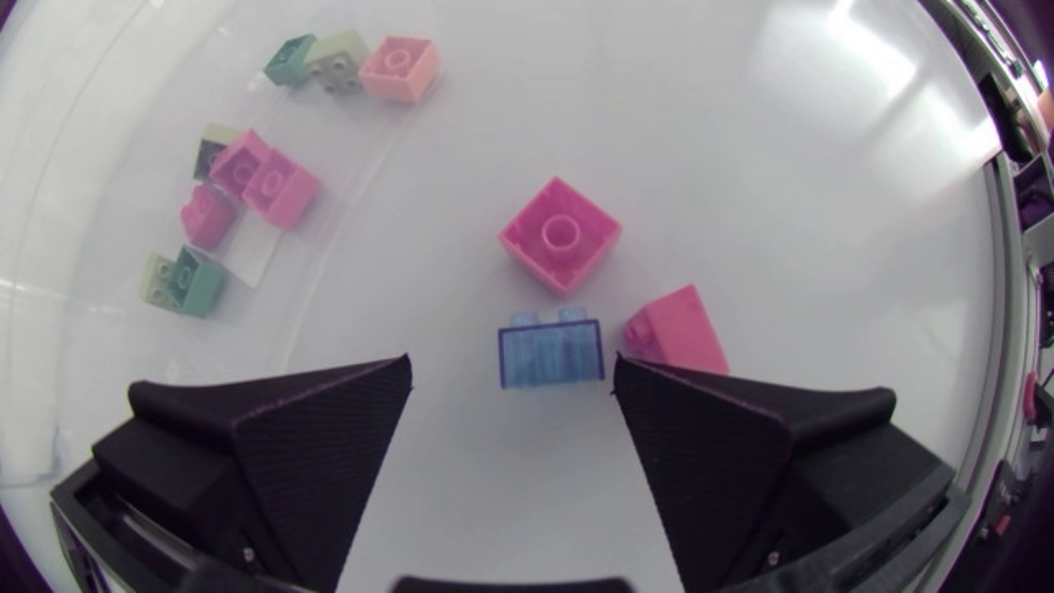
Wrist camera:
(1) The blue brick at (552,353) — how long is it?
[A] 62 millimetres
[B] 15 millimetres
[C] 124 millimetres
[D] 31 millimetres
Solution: D
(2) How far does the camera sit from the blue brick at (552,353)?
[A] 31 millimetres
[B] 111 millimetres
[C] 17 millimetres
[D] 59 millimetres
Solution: B
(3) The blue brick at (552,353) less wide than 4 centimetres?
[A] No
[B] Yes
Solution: B
